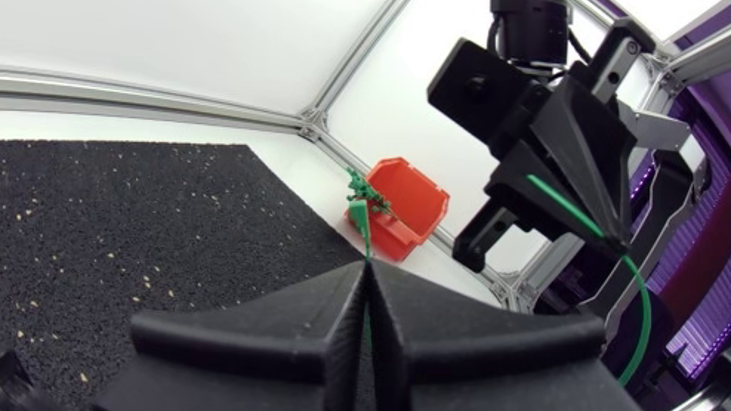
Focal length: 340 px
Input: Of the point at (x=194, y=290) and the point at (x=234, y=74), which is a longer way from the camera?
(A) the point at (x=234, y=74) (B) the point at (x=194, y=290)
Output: A
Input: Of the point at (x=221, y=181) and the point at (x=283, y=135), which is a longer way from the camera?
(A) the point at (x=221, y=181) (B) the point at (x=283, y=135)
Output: B
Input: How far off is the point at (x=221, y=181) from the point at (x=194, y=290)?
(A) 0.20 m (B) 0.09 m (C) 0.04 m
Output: A
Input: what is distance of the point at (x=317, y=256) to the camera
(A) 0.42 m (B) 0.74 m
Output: A
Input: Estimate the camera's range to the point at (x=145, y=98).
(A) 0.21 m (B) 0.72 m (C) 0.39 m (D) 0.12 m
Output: C
